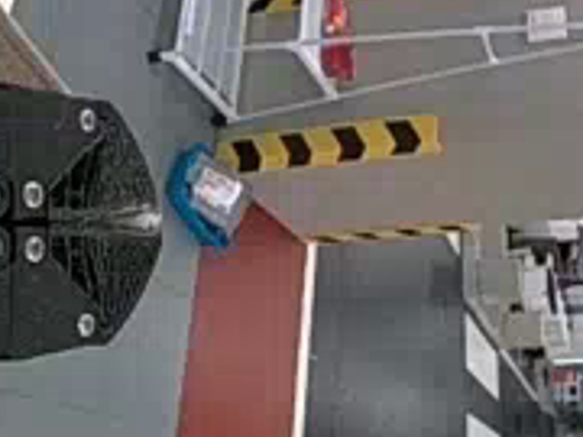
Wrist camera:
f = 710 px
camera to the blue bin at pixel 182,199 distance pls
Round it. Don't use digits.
seven feet

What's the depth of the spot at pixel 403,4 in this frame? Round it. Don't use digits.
eight feet

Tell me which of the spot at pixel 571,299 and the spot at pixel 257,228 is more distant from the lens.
the spot at pixel 571,299

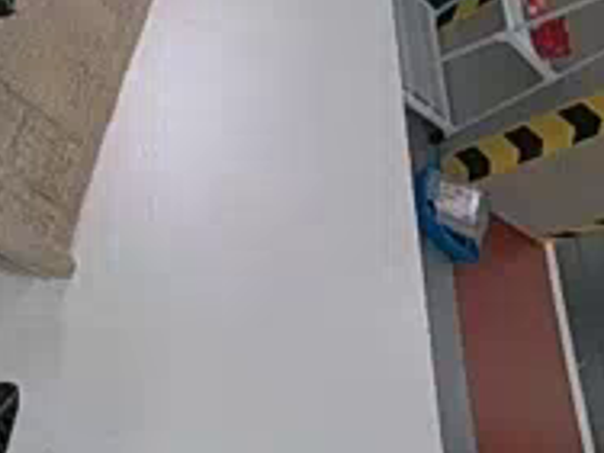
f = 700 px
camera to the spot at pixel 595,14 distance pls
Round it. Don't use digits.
seven feet

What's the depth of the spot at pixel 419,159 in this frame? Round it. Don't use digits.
eight feet

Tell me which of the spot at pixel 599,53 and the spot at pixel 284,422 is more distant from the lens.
the spot at pixel 599,53

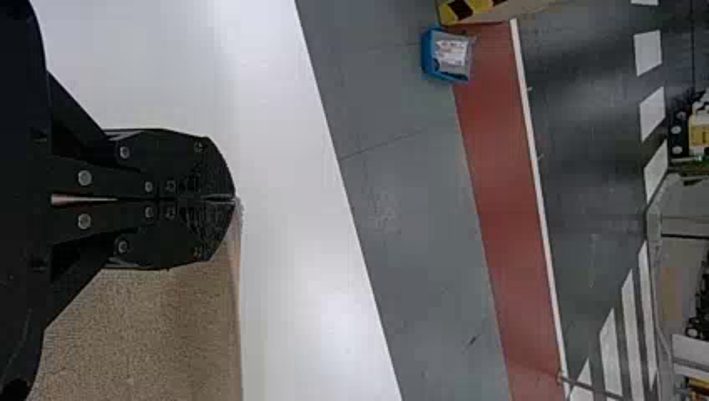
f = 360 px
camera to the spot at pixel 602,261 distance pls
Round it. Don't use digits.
twelve feet

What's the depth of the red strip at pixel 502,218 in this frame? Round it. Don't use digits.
eight feet

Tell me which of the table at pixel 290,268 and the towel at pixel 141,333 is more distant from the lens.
the table

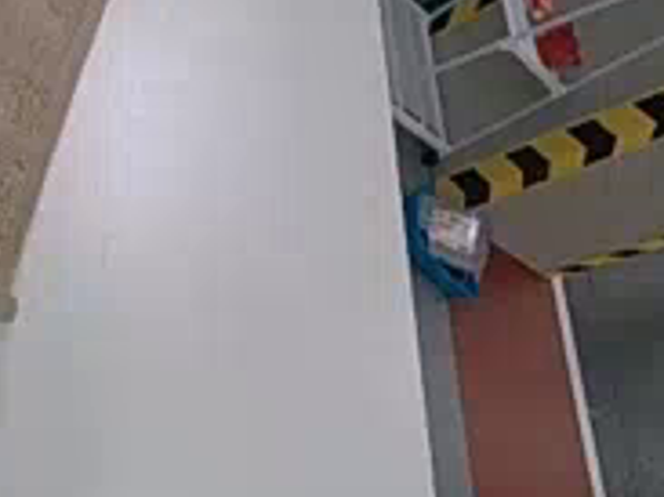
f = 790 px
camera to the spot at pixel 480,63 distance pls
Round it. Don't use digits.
eight feet

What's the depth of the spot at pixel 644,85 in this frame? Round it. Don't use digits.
seven feet

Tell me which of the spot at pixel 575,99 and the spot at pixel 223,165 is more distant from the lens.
the spot at pixel 575,99

